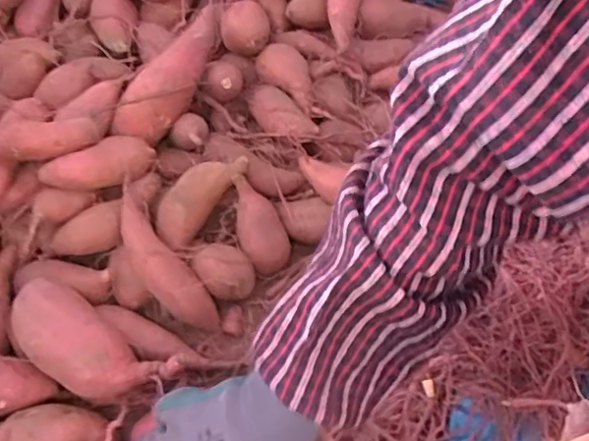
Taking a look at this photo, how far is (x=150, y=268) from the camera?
53.0 centimetres

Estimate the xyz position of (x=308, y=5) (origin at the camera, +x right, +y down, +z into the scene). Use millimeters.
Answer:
(17, -259, 692)

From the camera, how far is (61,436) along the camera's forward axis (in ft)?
1.565

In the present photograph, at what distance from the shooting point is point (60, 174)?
56.8cm

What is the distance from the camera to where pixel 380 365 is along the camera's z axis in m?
0.371

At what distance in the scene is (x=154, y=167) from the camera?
1.989 feet

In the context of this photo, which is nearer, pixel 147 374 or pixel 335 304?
pixel 335 304

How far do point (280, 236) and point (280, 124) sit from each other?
12.1 cm

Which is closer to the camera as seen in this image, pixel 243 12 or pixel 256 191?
pixel 256 191

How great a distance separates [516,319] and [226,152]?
1.045ft

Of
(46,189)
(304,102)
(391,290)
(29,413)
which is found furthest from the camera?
(304,102)

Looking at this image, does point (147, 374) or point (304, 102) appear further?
point (304, 102)

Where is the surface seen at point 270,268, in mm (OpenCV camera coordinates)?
(-23, 48, 587)

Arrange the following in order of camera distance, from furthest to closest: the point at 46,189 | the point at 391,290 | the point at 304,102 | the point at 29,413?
1. the point at 304,102
2. the point at 46,189
3. the point at 29,413
4. the point at 391,290

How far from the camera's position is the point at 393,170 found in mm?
304

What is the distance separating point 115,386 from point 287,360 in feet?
0.646

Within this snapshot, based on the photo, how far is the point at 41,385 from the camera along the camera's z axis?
50.5cm

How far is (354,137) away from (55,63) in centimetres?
34.2

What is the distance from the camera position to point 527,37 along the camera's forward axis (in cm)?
22.8

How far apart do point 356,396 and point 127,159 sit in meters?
0.347

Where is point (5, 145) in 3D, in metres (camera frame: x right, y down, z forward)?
(-0.269, -0.070, 0.551)

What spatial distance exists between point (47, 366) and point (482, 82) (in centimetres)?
40.6

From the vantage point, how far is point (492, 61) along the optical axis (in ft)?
0.788
